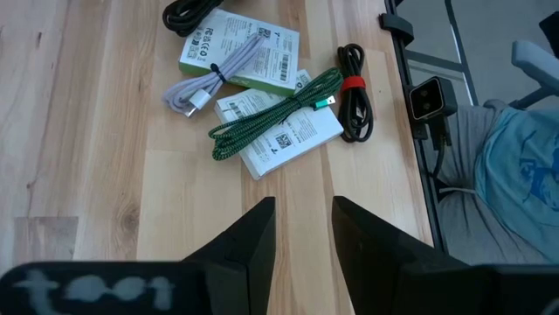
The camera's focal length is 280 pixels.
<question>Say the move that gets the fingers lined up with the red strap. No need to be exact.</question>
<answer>0.07 m right and 0.03 m up</answer>
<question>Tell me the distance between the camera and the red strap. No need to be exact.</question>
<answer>0.33 m</answer>
